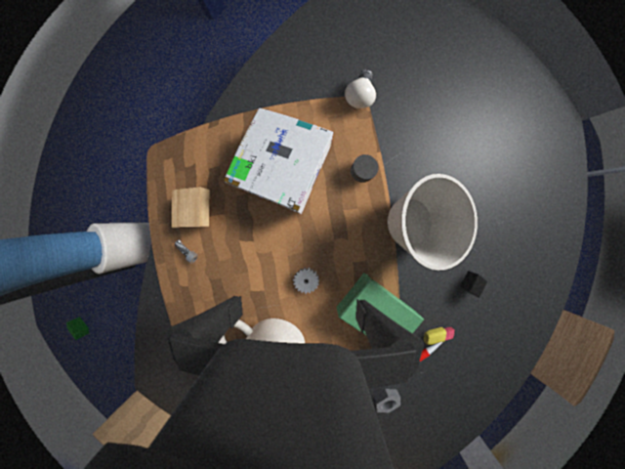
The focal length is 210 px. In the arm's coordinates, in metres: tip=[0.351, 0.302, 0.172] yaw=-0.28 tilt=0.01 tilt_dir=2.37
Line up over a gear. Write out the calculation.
Gear: pixel (306, 276)
Spot straight below the gripper: (304, 276)
Error right in the picture ≈ 0.002 m
Error up in the picture ≈ 0.002 m
Picture right, in the arm's axes = (cos(yaw), sin(yaw)) = (cos(-0.28), sin(-0.28)) = (0.961, -0.276)
Picture up, in the arm's axes = (-sin(yaw), cos(yaw)) = (0.276, 0.961)
Move = error right * picture right + error up * picture up = 0.002 * (0.961, -0.276) + 0.002 * (0.276, 0.961) = (0.002, 0.001) m
Target = tip + move = (0.351, 0.302) + (0.002, 0.001) = (0.353, 0.303) m
Distance to move = sqrt(0.002^2 + 0.001^2) = 0.002 m
Lined up already (within 0.02 m)? 0.002 < 0.02, so yes
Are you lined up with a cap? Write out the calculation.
Cap: pixel (364, 168)
Spot straight below the gripper: (304, 276)
Error right in the picture ≈ 0.066 m
Error up in the picture ≈ 0.123 m
Picture right, in the arm's axes = (cos(yaw), sin(yaw)) = (cos(-0.28), sin(-0.28)) = (0.961, -0.276)
Picture up, in the arm's axes = (-sin(yaw), cos(yaw)) = (0.276, 0.961)
Move = error right * picture right + error up * picture up = 0.066 * (0.961, -0.276) + 0.123 * (0.276, 0.961) = (0.097, 0.100) m
Target = tip + move = (0.351, 0.302) + (0.097, 0.100) = (0.448, 0.402) m
Distance to move = sqrt(0.097^2 + 0.100^2) = 0.139 m
Lined up (within 0.02 m)? 0.139 >= 0.02, so no
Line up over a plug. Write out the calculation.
Plug: pixel (437, 335)
Spot straight below the gripper: (304, 276)
Error right in the picture ≈ 0.185 m
Error up in the picture ≈ -0.090 m
Picture right, in the arm's axes = (cos(yaw), sin(yaw)) = (cos(-0.28), sin(-0.28)) = (0.961, -0.276)
Picture up, in the arm's axes = (-sin(yaw), cos(yaw)) = (0.276, 0.961)
Move = error right * picture right + error up * picture up = 0.185 * (0.961, -0.276) + (-0.090) * (0.276, 0.961) = (0.153, -0.138) m
Target = tip + move = (0.351, 0.302) + (0.153, -0.138) = (0.504, 0.164) m
Distance to move = sqrt(0.153^2 + (-0.138)^2) = 0.206 m
Lined up already (within 0.02 m)? 0.206 >= 0.02, so no
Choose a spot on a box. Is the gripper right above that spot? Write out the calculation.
Box: pixel (279, 159)
Spot straight below the gripper: (304, 276)
Error right in the picture ≈ -0.023 m
Error up in the picture ≈ 0.124 m
Picture right, in the arm's axes = (cos(yaw), sin(yaw)) = (cos(-0.28), sin(-0.28)) = (0.961, -0.276)
Picture up, in the arm's axes = (-sin(yaw), cos(yaw)) = (0.276, 0.961)
Move = error right * picture right + error up * picture up = -0.023 * (0.961, -0.276) + 0.124 * (0.276, 0.961) = (0.012, 0.126) m
Target = tip + move = (0.351, 0.302) + (0.012, 0.126) = (0.363, 0.428) m
Distance to move = sqrt(0.012^2 + 0.126^2) = 0.127 m
Lined up (within 0.02 m)? 0.127 >= 0.02, so no
